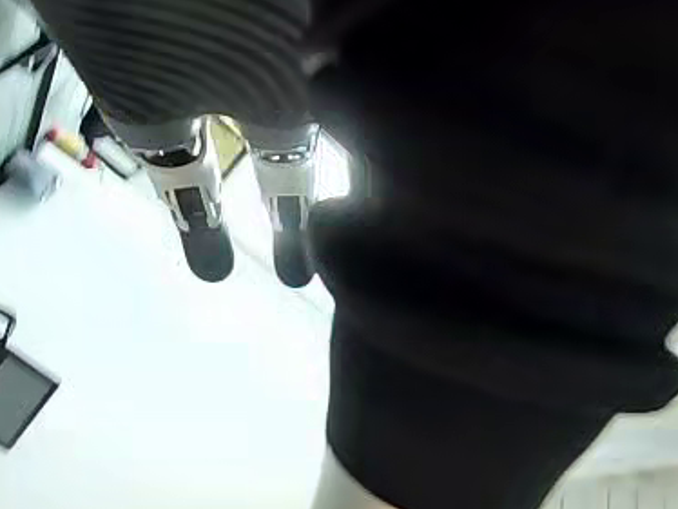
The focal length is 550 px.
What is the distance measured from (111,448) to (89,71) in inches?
75.19

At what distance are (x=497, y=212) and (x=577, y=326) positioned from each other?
0.52 inches

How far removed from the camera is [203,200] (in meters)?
0.140

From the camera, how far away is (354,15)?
5.1 cm

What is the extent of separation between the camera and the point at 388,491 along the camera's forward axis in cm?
5.8

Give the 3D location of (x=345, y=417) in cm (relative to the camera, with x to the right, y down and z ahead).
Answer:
(0.1, 1.8, 6.0)

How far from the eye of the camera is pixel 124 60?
0.077m

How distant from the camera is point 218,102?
8.6 cm

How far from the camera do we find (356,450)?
59 millimetres

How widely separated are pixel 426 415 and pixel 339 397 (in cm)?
1.1

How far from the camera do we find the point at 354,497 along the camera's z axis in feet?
0.199

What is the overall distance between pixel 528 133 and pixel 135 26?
0.049 meters

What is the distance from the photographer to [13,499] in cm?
155.3

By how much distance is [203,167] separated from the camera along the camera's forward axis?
5.15 inches

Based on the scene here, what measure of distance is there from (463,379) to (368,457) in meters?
0.015

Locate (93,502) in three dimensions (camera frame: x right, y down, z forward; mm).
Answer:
(-740, 752, 1641)

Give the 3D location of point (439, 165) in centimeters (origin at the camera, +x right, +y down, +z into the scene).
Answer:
(1.0, -0.8, 5.2)
